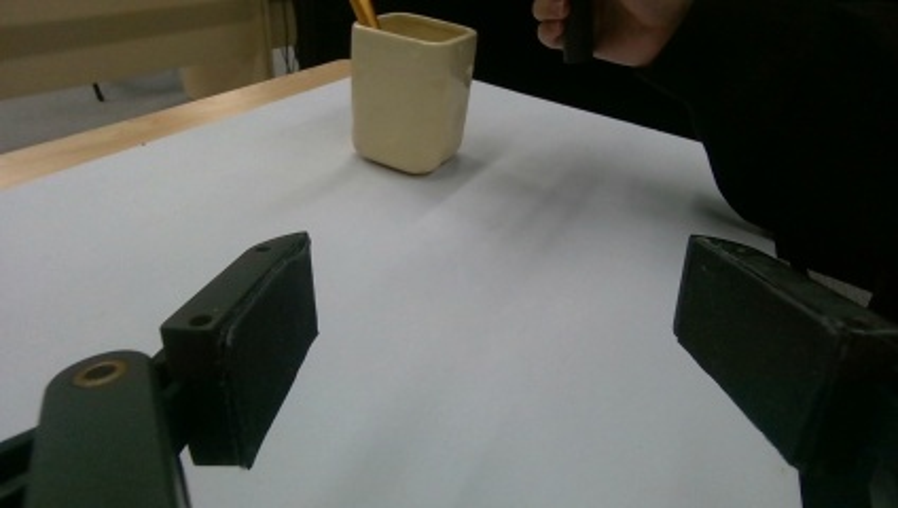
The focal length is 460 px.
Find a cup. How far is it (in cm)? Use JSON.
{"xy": [414, 58], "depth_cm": 33.4}
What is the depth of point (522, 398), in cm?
23.3
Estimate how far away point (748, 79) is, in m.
0.334
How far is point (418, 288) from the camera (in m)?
0.287
